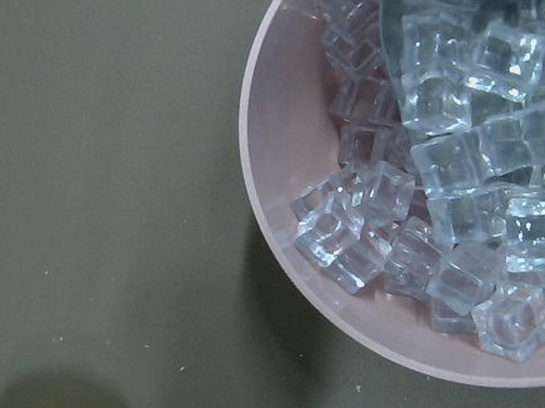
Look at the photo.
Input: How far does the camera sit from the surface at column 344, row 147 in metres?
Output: 0.31
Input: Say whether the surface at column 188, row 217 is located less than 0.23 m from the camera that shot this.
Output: no
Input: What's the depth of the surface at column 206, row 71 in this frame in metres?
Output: 0.34
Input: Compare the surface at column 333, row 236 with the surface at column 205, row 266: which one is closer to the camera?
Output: surface at column 333, row 236
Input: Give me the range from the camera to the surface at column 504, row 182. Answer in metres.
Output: 0.24
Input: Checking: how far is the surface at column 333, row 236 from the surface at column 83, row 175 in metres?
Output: 0.17
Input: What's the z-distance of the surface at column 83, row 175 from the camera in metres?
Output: 0.34
